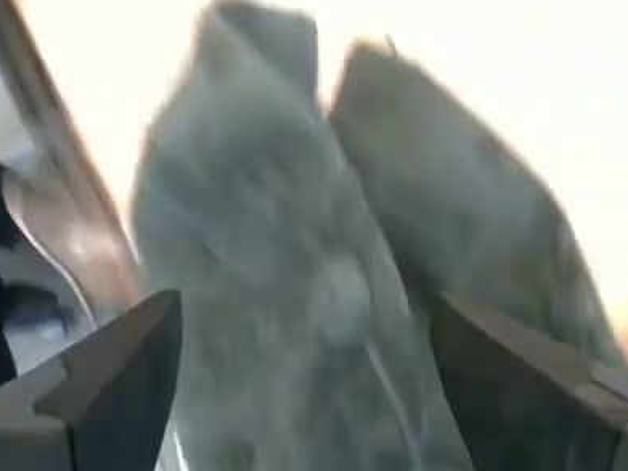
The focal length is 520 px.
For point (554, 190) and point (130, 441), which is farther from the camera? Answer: point (554, 190)
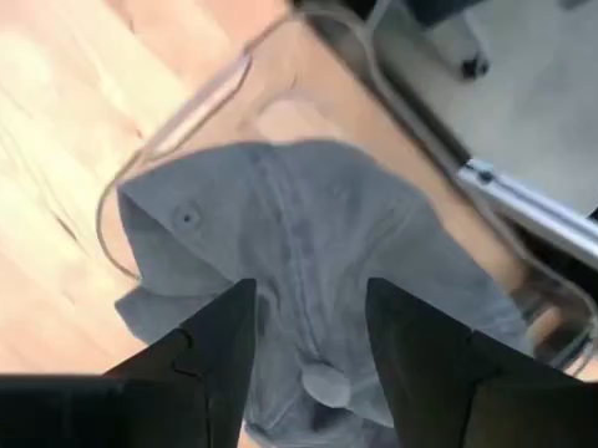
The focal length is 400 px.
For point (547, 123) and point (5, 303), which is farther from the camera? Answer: point (547, 123)
